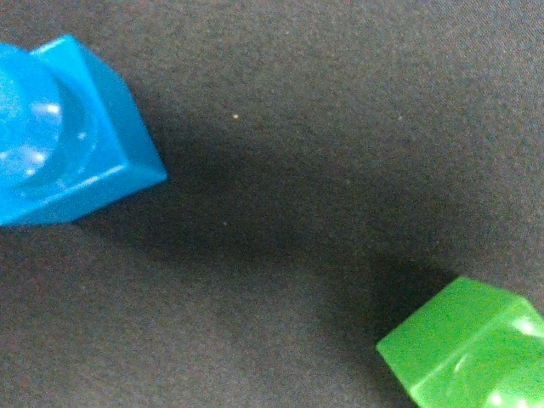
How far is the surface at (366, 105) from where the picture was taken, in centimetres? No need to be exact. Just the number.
15
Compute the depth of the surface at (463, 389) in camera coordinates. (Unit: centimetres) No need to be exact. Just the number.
10
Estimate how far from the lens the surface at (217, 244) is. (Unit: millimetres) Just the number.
146
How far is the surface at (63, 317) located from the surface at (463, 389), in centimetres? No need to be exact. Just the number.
11
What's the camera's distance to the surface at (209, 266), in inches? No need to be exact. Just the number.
6
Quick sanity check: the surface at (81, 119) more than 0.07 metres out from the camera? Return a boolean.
true
